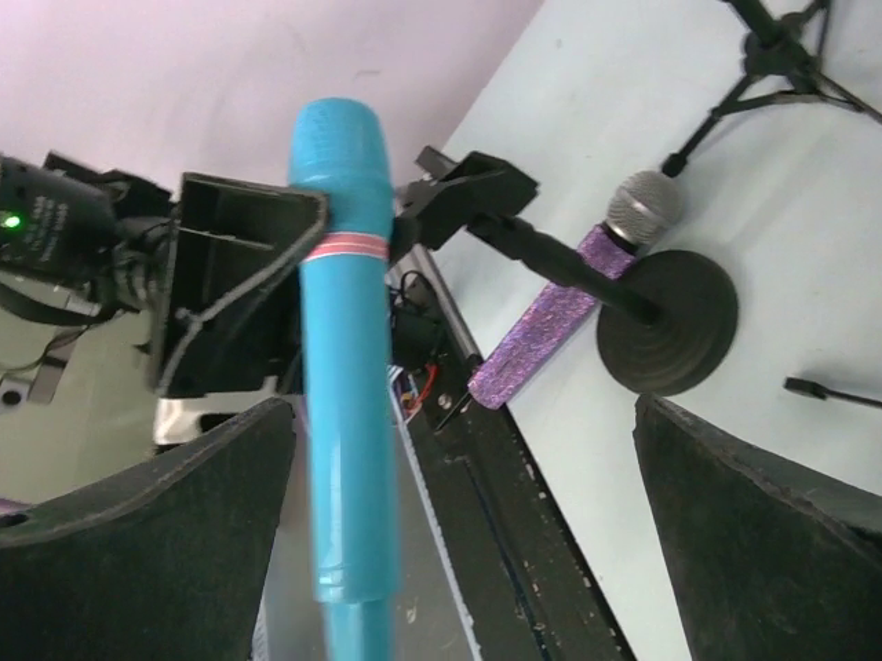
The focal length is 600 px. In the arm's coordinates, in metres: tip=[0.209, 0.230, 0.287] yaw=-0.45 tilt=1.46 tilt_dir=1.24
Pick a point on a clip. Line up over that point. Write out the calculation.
Clip: pixel (480, 197)
Spot straight below the gripper: (850, 541)
Gap right in the picture ≈ -0.053 m
Gap up in the picture ≈ 0.140 m
Picture right, in the arm's axes = (cos(yaw), sin(yaw)) = (cos(-0.45), sin(-0.45)) = (0.900, -0.435)
Picture up, in the arm's axes = (-sin(yaw), cos(yaw)) = (0.435, 0.900)
Move = gap right * picture right + gap up * picture up = -0.053 * (0.900, -0.435) + 0.140 * (0.435, 0.900) = (0.013, 0.149) m
Target = tip + move = (0.209, 0.230) + (0.013, 0.149) = (0.222, 0.379) m
Length of the move = sqrt(0.013^2 + 0.149^2) = 0.150 m
Lined up to begin with (within 0.02 m)? 0.150 >= 0.02, so no
